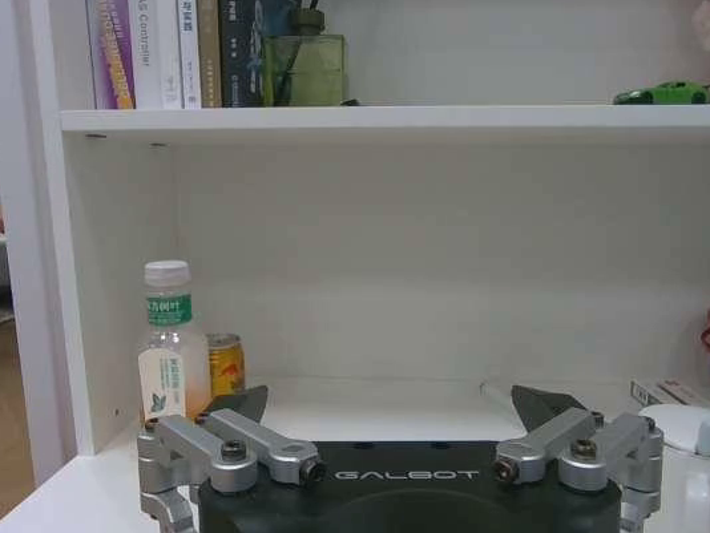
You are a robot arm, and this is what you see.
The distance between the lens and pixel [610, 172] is 67.7 cm.
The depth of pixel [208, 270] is 74.5 cm.
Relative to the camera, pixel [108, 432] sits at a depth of 56.2 cm.
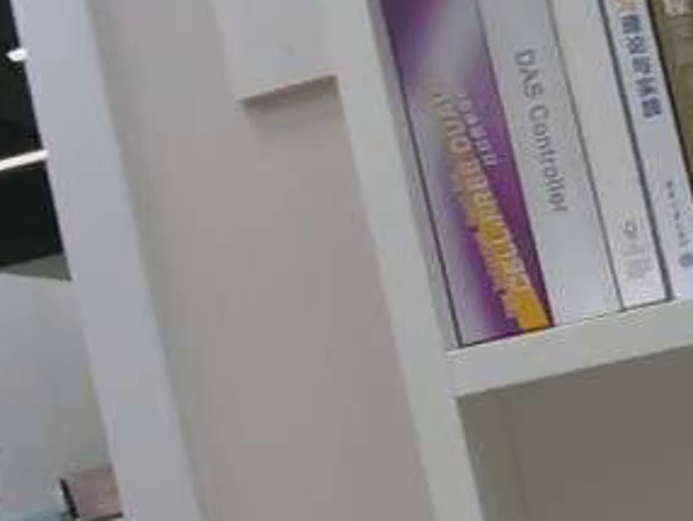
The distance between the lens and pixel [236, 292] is 64.6 cm.
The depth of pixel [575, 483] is 58.0 cm.
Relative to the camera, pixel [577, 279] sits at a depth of 41.4 cm.
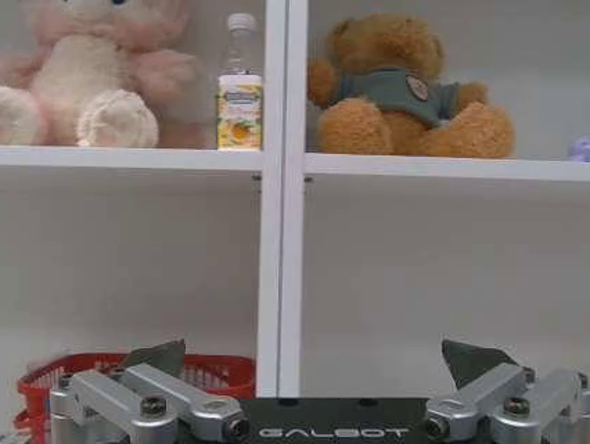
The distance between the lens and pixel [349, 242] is 73.1 cm.
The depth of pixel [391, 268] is 73.2 cm.
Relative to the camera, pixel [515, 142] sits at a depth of 75.4 cm.
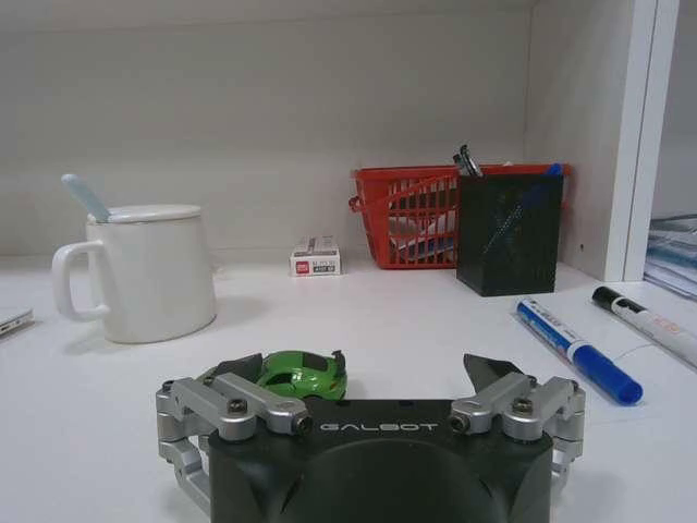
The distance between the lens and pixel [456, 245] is 48.4 cm.
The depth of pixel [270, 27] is 59.3 cm.
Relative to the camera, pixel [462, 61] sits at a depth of 59.9 cm.
